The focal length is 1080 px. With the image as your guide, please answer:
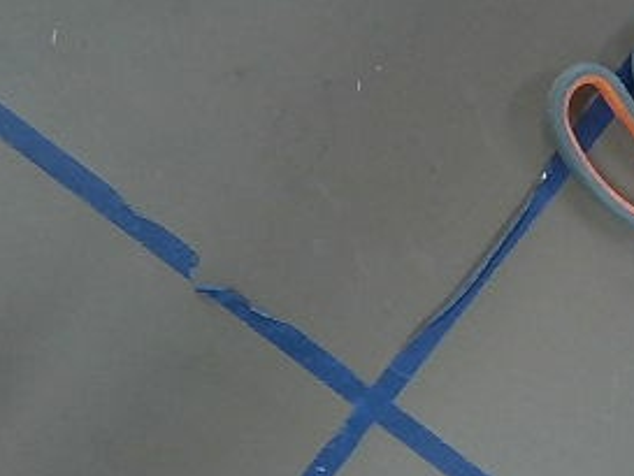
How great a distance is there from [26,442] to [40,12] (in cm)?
15.5

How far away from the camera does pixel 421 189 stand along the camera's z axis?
0.401m

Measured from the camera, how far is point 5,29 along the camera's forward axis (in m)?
0.396

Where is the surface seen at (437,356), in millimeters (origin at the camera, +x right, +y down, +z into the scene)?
(46, 45, 403)

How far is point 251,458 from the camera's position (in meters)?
0.404

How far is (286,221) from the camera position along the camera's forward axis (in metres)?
0.400

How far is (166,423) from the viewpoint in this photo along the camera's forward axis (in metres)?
0.403

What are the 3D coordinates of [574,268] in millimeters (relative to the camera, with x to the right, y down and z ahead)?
(98, 11, 403)

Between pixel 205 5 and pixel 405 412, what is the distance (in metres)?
0.166

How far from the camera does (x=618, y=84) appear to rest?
0.388 m

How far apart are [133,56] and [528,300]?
170mm

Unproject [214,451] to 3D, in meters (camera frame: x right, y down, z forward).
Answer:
(-0.038, 0.080, 0.404)

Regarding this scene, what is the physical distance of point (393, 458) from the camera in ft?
1.328

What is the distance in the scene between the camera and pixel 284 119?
0.399 metres

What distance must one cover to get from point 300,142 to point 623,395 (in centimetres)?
15.6

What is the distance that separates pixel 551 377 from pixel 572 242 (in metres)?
0.052

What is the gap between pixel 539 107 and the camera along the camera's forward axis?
400mm

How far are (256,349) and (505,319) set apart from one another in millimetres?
94
